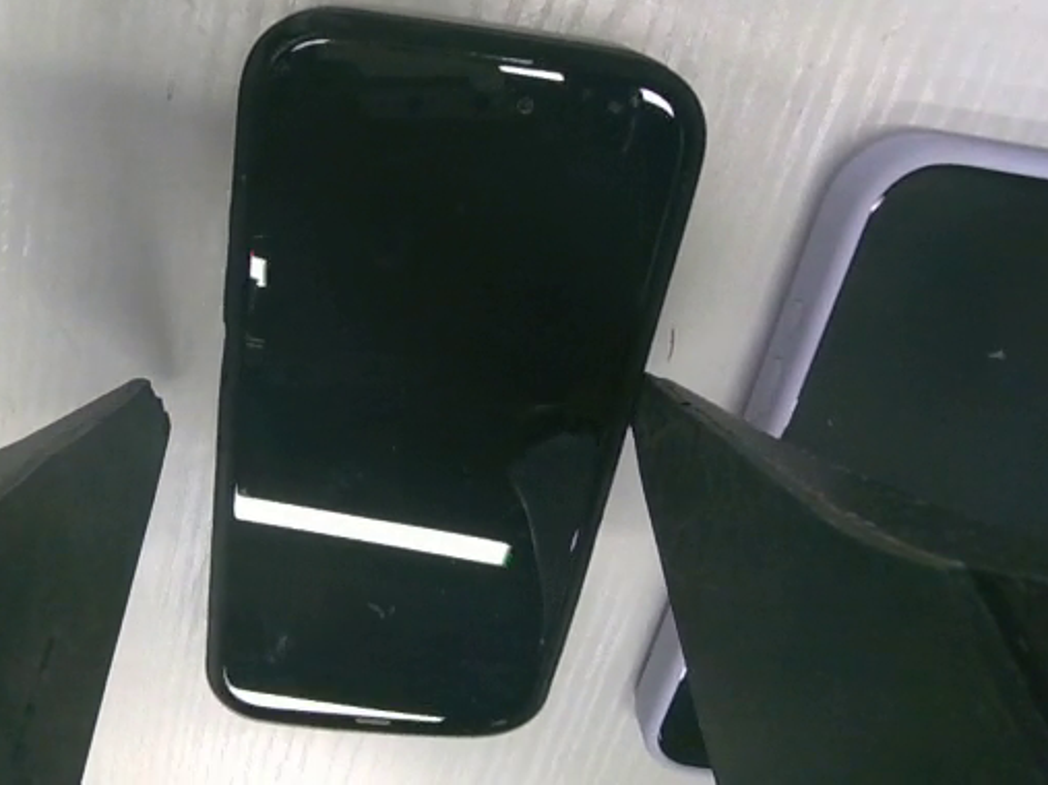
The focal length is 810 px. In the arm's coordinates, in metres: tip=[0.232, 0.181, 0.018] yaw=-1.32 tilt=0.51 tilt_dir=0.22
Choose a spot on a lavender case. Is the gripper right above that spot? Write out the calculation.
Lavender case: pixel (943, 350)
Spot straight below the gripper: (397, 395)
Error right in the picture ≈ 0.099 m
Error up in the picture ≈ 0.010 m
Picture right, in the arm's axes = (cos(yaw), sin(yaw)) = (cos(-1.32), sin(-1.32)) = (0.248, -0.969)
Picture up, in the arm's axes = (-sin(yaw), cos(yaw)) = (0.969, 0.248)
Move = error right × picture right + error up × picture up = 0.099 × (0.248, -0.969) + 0.010 × (0.969, 0.248) = (0.034, -0.093) m
Target = tip + move = (0.232, 0.181) + (0.034, -0.093) = (0.266, 0.088) m
Length of the move = √(0.034² + (-0.093)²) = 0.099 m
Lined up (within 0.02 m)? 0.099 ≥ 0.02, so no
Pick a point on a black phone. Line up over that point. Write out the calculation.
Black phone: pixel (453, 372)
Spot straight below the gripper: (397, 395)
Error right in the picture ≈ 0.010 m
Error up in the picture ≈ 0.006 m
Picture right, in the arm's axes = (cos(yaw), sin(yaw)) = (cos(-1.32), sin(-1.32)) = (0.248, -0.969)
Picture up, in the arm's axes = (-sin(yaw), cos(yaw)) = (0.969, 0.248)
Move = error right × picture right + error up × picture up = 0.010 × (0.248, -0.969) + 0.006 × (0.969, 0.248) = (0.008, -0.008) m
Target = tip + move = (0.232, 0.181) + (0.008, -0.008) = (0.240, 0.173) m
Length of the move = √(0.008² + (-0.008)²) = 0.011 m
Lined up to begin with (within 0.02 m)? 0.011 < 0.02, so yes
